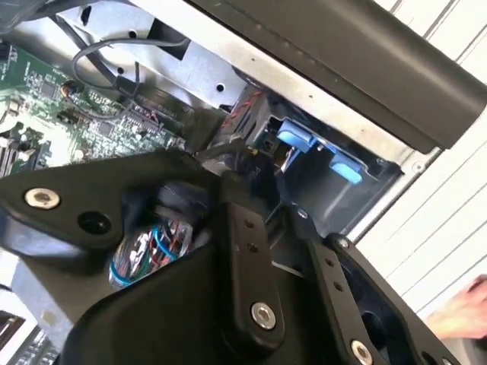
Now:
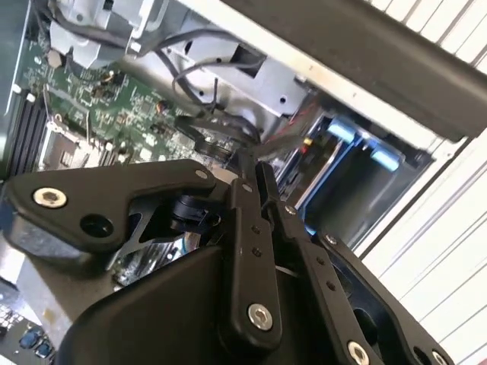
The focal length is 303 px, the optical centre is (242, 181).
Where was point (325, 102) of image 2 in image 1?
[271, 97]
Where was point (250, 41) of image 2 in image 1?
[166, 20]
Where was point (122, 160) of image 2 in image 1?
[24, 158]
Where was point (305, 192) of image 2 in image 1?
hidden
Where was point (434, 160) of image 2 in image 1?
[402, 172]
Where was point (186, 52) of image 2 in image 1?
[85, 22]
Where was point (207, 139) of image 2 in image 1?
[133, 128]
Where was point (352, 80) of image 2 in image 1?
[308, 78]
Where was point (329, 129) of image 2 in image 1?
[279, 137]
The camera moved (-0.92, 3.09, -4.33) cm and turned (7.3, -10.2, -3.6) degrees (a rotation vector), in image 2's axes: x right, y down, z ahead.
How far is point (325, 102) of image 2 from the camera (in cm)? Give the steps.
In image 1: (271, 97)
Lens distortion: small
With the camera's turn undone = (271, 97) rotated by (-7.3, 10.2, 3.6) degrees = (330, 139)
Parallax in y = 139 - 102 = 37 px
Pixels from centre = 139 - 181 = -42 px
Depth = (focal length · move down - pixels from centre · move ahead) / parallax = (303 · 3.09 - (-42) · (-4.33)) / 37 = (936.27 - 181.86) / 37 = 754.41 / 37 = 20.4 cm
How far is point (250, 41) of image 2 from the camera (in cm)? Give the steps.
In image 1: (166, 20)
Lens distortion: small
With the camera's turn undone = (166, 20) rotated by (-7.3, 10.2, 3.6) degrees = (232, 67)
Parallax in y = 67 - 41 = 26 px
Pixels from centre = 67 - 181 = -114 px
Depth = (focal length · move down - pixels from centre · move ahead) / parallax = (303 · 3.09 - (-114) · (-4.33)) / 26 = (936.27 - 493.62) / 26 = 442.65 / 26 = 17.0 cm
